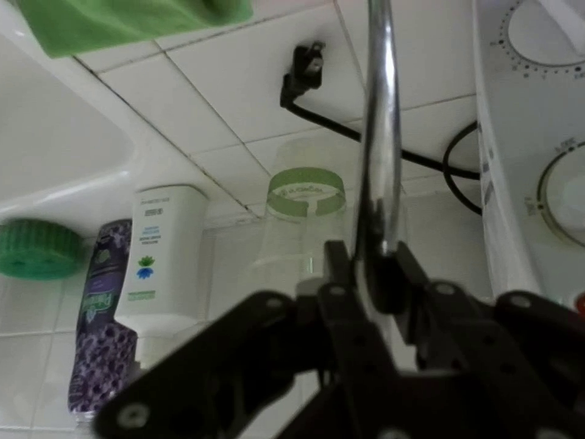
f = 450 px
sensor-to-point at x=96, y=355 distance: 46.0 cm
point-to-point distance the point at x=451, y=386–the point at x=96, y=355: 45.0 cm
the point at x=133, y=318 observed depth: 39.8 cm
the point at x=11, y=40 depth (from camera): 27.6 cm
